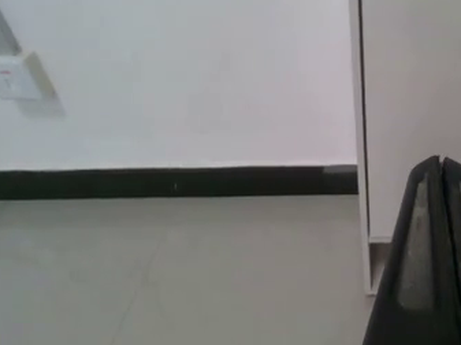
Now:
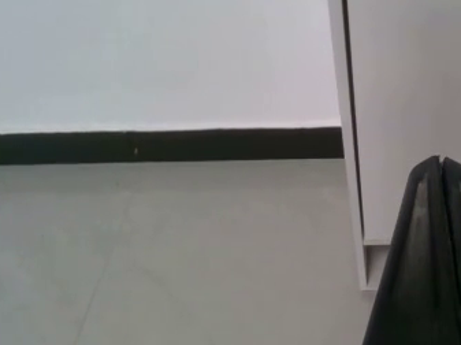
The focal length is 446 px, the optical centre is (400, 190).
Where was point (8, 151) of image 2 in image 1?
[71, 186]
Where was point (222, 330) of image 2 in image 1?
[247, 327]
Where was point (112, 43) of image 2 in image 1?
[174, 93]
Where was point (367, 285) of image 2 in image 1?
[370, 289]
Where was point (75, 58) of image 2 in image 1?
[142, 105]
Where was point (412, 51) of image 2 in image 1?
[409, 70]
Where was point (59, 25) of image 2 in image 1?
[135, 79]
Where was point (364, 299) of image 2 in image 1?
[367, 304]
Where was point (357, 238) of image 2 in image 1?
[367, 234]
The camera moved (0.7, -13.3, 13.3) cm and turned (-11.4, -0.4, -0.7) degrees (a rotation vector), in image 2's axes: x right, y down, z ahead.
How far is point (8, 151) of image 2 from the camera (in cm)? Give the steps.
Same point in image 1: (71, 186)
Lens distortion: small
Corrected for the turn = (71, 186) rotated by (11.4, 0.4, 0.7) degrees = (69, 92)
Shift in x = 69 - 8 = 61 px
Pixels from centre = 69 - 400 = -331 px
Depth = (focal length * move right - pixels from centre * move ahead) / shift = (446 * 0.7 - (-331) * 13.3) / 61 = (312.2 - (-4402.3)) / 61 = 4714.5 / 61 = 77.3 cm
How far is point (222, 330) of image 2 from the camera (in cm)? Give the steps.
Same point in image 1: (247, 327)
Lens distortion: small
Corrected for the turn = (247, 327) rotated by (11.4, 0.4, 0.7) degrees = (255, 232)
Shift in y = 232 - 330 = -98 px
Pixels from centre = 232 - 190 = 42 px
Depth = (focal length * move down - pixels from centre * move ahead) / shift = (446 * (-13.3) - 42 * 13.3) / (-98) = (-5931.8 - 558.6) / (-98) = -6490.4 / (-98) = 66.2 cm
